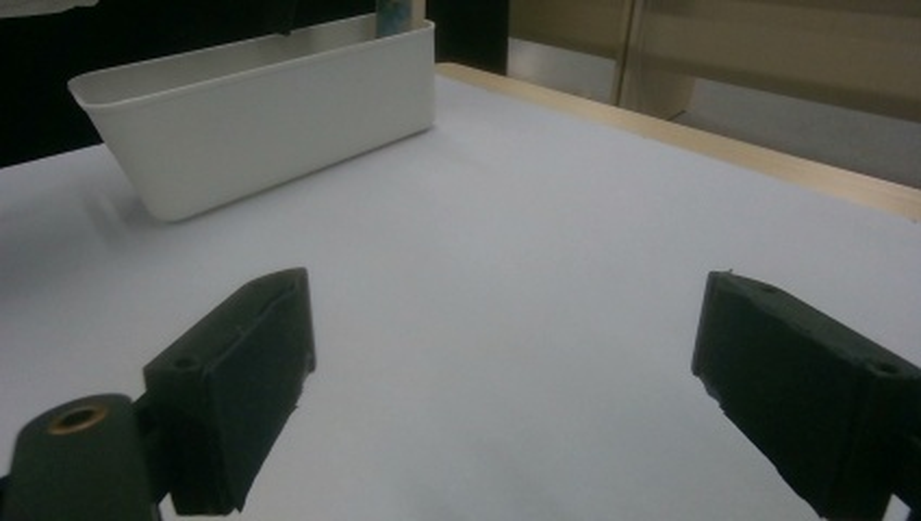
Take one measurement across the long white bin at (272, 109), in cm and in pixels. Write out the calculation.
True size ≈ 25.9 cm
Opposite edges: (111, 151), (433, 80)
Size in the image = √((433 - 111)² + (151 - 80)²) = 330 px
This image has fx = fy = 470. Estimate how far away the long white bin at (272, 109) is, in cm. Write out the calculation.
Distance = focal length × true size / size in the image = 470 × 25.9 / 330 = 36.9 cm
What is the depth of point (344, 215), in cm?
35.4
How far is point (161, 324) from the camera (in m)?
0.273
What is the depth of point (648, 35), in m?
1.611
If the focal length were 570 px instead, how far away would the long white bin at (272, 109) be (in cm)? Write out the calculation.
Distance = focal length × true size / size in the image = 570 × 25.9 / 330 = 44.7 cm
